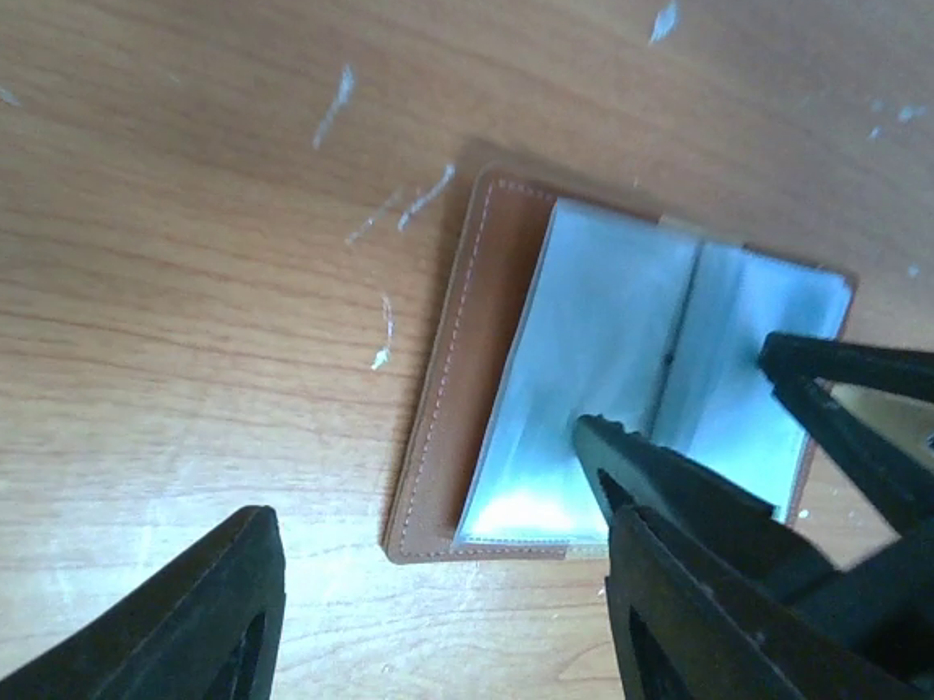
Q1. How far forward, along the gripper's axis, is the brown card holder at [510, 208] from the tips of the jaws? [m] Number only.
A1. 0.089

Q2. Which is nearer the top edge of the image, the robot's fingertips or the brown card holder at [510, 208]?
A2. the brown card holder at [510, 208]

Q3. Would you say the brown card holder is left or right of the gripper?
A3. right

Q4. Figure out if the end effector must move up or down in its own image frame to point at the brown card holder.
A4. up

